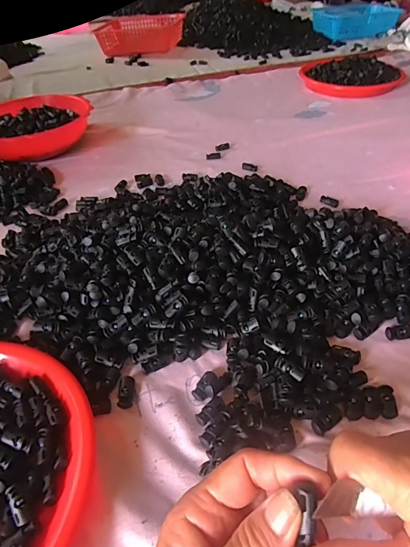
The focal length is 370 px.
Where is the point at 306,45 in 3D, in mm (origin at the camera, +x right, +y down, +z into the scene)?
(320, -721, 1182)

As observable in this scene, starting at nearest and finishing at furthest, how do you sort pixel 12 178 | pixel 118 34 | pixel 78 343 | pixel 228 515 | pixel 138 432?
pixel 228 515
pixel 138 432
pixel 78 343
pixel 12 178
pixel 118 34

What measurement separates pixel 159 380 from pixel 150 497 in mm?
100

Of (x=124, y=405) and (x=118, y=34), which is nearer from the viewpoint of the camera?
(x=124, y=405)

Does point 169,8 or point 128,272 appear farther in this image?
point 169,8

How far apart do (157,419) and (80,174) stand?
19.31 inches

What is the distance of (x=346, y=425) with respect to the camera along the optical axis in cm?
31.6

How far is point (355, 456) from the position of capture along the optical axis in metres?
0.176

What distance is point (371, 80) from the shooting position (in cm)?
86.1

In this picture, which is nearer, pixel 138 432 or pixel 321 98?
pixel 138 432

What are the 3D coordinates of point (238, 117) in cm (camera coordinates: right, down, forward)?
(7.3, -33.6, 80.3)

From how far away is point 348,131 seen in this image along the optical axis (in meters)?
0.729

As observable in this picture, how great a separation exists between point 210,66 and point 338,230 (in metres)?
0.857

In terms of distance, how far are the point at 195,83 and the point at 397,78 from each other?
48.2 centimetres

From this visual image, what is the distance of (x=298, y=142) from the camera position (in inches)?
27.92

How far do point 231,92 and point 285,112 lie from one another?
180 millimetres

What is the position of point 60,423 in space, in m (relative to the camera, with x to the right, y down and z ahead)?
(-0.119, 0.123, 0.308)

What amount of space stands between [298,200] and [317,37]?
0.973 metres

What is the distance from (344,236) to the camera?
17.12 inches

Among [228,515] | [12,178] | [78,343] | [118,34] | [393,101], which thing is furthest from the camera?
[118,34]

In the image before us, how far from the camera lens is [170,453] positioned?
1.003ft

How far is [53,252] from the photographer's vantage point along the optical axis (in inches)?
17.98

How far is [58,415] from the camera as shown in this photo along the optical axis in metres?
0.312
